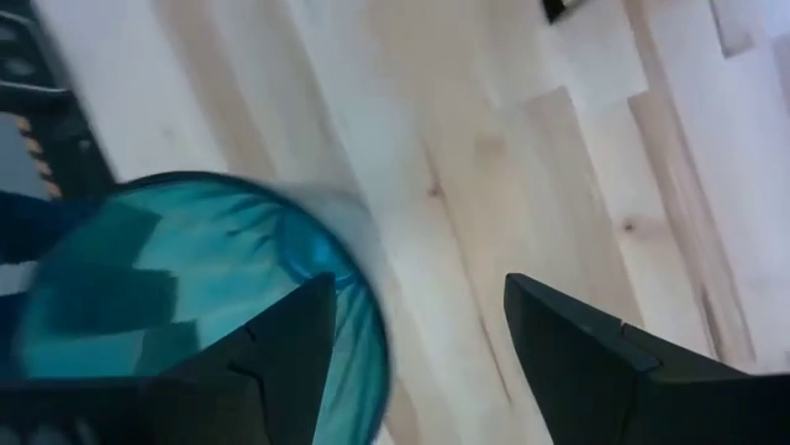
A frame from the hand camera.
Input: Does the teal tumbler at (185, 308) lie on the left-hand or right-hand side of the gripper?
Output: left
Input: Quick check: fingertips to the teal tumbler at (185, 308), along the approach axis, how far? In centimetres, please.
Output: 12
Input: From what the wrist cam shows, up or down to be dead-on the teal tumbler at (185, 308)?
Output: down
